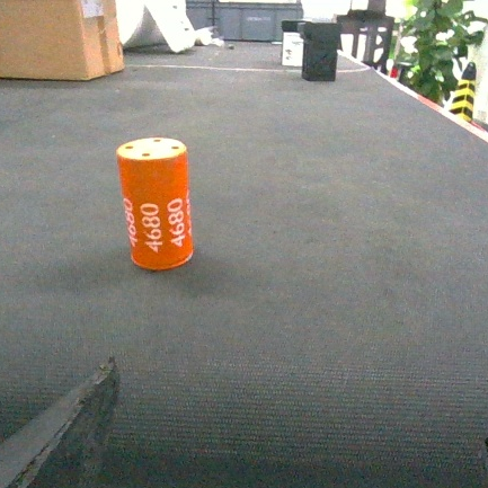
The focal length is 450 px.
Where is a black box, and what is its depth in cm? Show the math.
Position in the image: (320, 52)
Endpoints: (303, 51), (337, 51)
Size in the image = 337 - 303 = 34 px
Physical size ≈ 8.6 cm
Distance from the camera = focal length × physical size / size in the image = 450 × 8.6 / 34 = 113.8 cm
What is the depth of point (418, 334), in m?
0.265
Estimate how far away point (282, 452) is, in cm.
22.9
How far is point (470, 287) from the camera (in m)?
0.308
